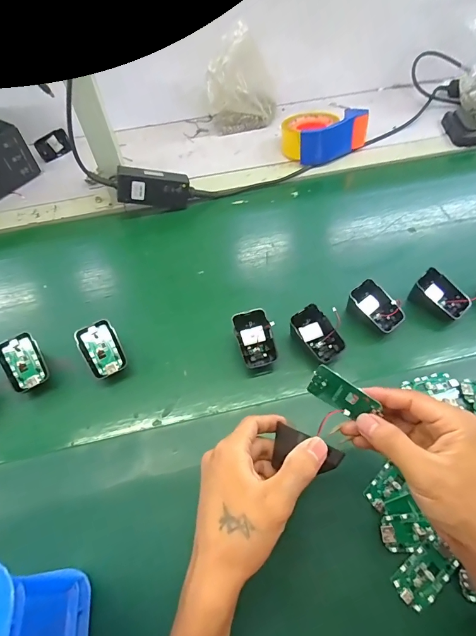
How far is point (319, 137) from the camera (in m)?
0.64
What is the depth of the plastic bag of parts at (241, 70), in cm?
69.2
